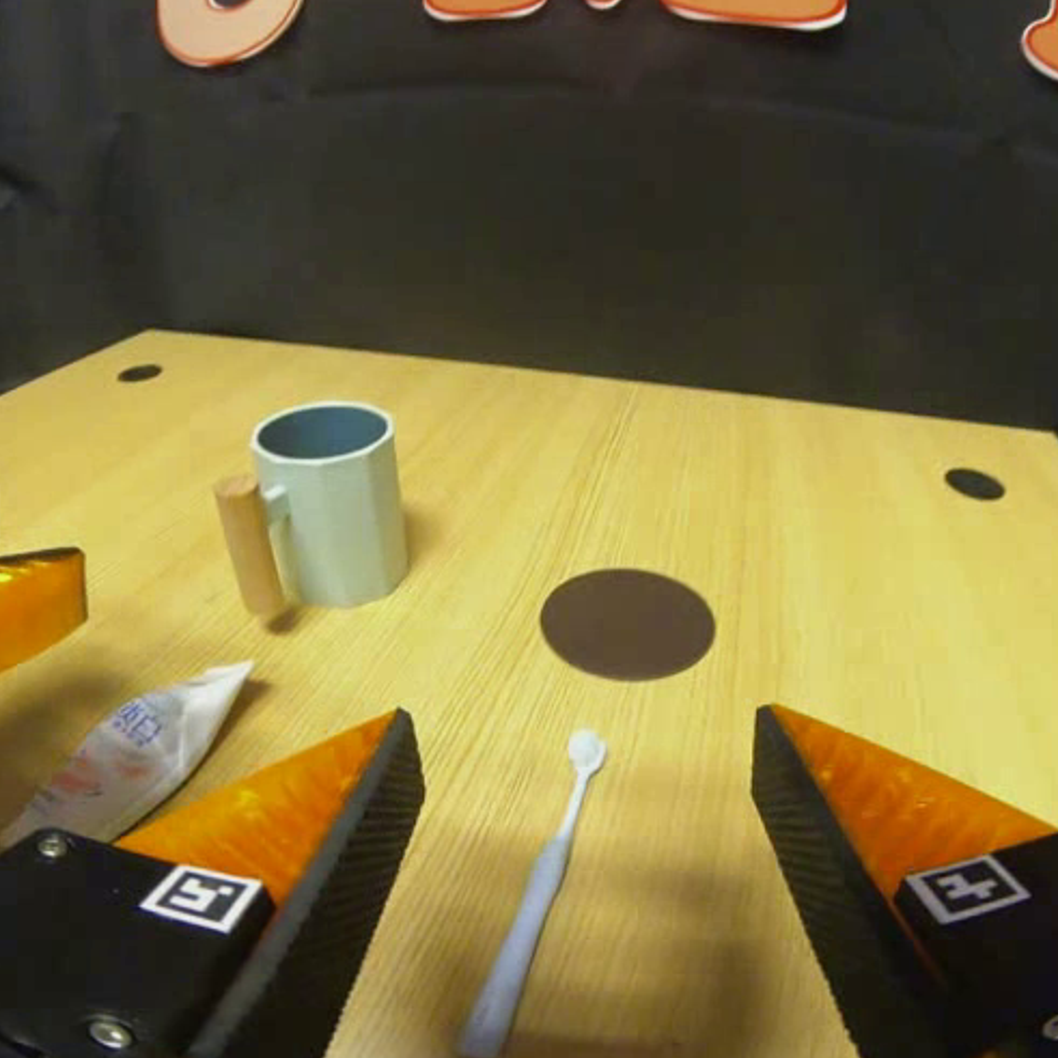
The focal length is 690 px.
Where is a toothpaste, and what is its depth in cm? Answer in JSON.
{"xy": [130, 750], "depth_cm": 20.2}
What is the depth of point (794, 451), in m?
0.54
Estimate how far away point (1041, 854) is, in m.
0.06
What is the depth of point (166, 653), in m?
0.29
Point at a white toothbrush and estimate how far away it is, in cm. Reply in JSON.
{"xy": [531, 901], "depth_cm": 18.2}
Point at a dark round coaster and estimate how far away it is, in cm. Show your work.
Pixel: (628, 623)
Edge pixels: (541, 625), (714, 625)
Span in pixels = 714 - 541 = 173 px
Physical span ≈ 8.9 cm
Depth = focal length * physical span / span in pixels = 690 * 8.9 / 173 = 35.5 cm
